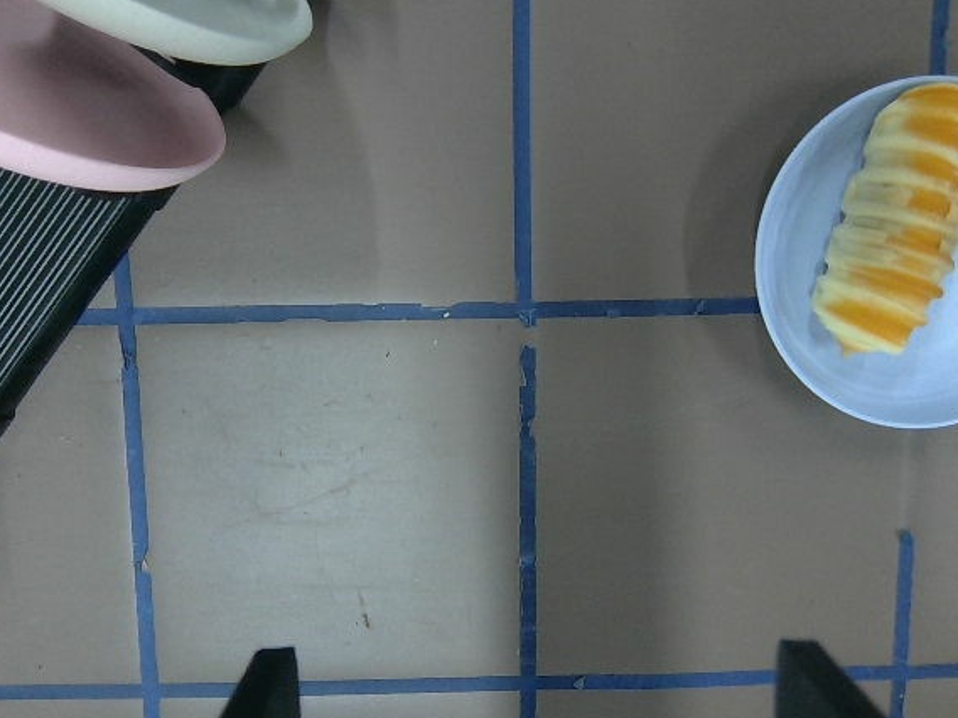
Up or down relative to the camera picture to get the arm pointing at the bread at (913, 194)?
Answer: In the camera picture, the jaws need to travel toward the bread at (913, 194) by going up.
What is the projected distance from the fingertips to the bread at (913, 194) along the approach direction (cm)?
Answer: The remaining forward travel before the fingers are even with the bread at (913, 194) is 28 cm.
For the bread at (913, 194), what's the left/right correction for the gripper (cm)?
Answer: Seen from the wrist camera, the bread at (913, 194) is offset from the fingertips by 22 cm to the right.
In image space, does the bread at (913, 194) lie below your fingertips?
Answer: No.
